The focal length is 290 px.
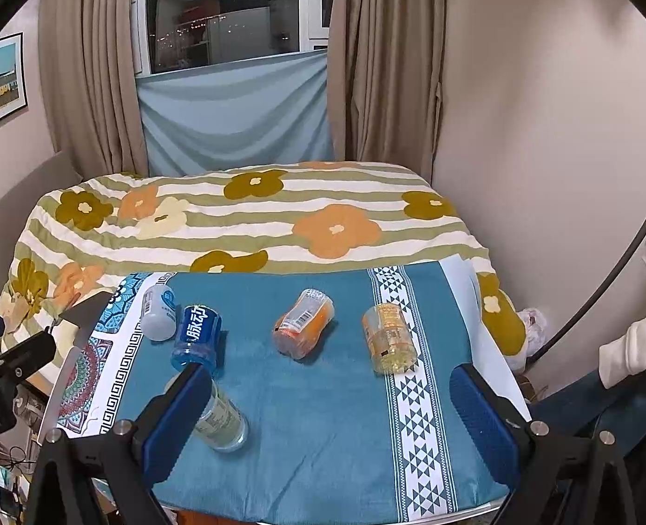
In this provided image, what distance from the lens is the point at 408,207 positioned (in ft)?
3.42

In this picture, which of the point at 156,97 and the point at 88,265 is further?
the point at 156,97

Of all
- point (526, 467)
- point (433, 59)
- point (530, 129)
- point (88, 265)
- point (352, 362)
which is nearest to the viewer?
point (526, 467)

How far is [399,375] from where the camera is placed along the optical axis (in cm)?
36.0

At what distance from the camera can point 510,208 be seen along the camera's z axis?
0.85m

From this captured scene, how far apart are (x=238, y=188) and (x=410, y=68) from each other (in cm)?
106.2

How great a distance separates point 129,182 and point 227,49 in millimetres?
895

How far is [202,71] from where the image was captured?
47.14 inches

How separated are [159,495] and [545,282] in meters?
1.04

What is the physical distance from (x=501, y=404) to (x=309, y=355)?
336 mm

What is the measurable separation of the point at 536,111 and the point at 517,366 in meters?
0.78

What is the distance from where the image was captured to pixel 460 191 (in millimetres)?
1194

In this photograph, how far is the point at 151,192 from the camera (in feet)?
3.83

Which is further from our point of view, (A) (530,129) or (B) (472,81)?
(B) (472,81)

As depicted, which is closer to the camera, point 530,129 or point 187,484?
point 187,484

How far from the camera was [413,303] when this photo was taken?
459 mm

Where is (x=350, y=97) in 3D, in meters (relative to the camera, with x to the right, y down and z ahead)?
(0.139, -0.867, 1.320)

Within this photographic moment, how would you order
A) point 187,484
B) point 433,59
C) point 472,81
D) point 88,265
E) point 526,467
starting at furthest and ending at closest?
point 433,59 > point 472,81 > point 88,265 > point 187,484 > point 526,467

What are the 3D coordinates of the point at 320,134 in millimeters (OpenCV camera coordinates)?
(-17, -742, 1536)

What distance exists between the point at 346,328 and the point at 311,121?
139.0cm

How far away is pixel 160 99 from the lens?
123.1 cm

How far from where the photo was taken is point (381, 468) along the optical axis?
264 mm

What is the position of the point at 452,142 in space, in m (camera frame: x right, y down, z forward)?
(0.617, -0.591, 1.196)
